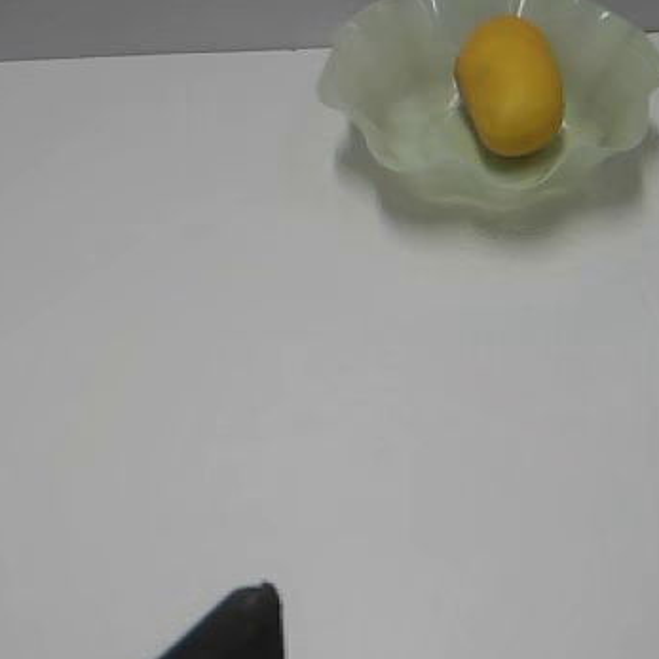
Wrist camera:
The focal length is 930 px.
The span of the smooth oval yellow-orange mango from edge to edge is 6.1 centimeters.
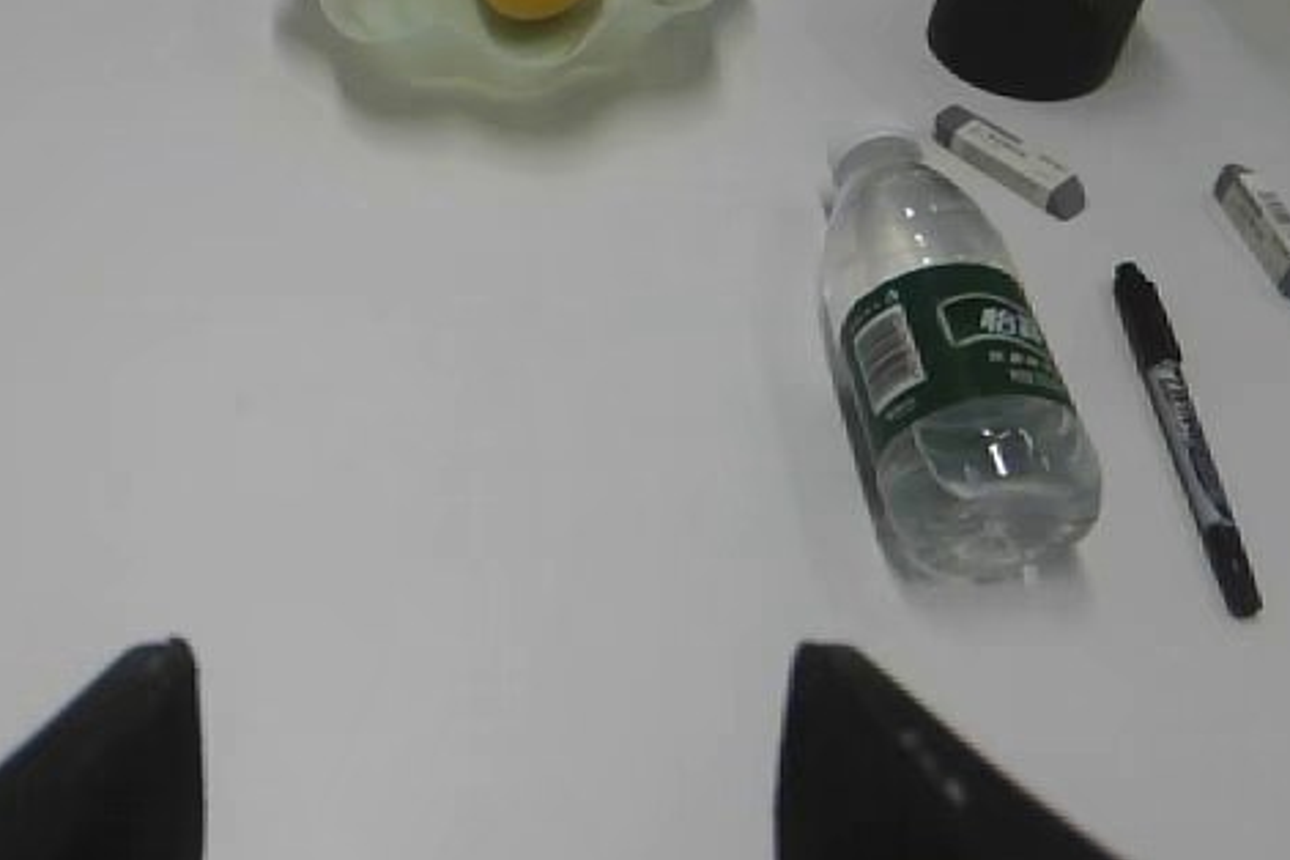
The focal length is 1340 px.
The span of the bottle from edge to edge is 5.6 centimeters.
